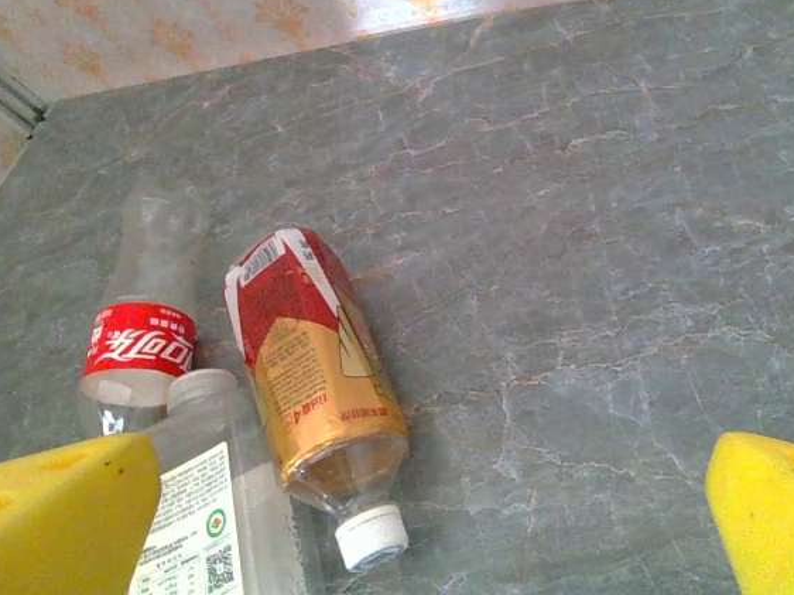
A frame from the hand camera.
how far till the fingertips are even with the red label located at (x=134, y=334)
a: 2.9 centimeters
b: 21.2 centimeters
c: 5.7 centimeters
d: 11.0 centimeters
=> b
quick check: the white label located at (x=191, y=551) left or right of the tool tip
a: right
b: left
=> b
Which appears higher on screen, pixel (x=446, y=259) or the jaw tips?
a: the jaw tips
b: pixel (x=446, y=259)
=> b
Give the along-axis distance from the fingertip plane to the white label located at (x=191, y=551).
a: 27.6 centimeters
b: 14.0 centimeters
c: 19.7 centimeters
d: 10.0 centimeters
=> d
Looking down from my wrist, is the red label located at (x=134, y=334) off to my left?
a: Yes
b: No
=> a
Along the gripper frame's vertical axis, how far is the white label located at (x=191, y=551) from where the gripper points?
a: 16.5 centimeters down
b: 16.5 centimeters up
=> a
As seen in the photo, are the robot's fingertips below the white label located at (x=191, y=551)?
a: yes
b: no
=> b
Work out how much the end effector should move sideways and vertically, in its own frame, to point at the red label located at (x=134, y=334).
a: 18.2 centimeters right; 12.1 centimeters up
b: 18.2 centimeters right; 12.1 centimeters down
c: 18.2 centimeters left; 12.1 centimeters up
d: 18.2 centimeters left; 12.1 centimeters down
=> d
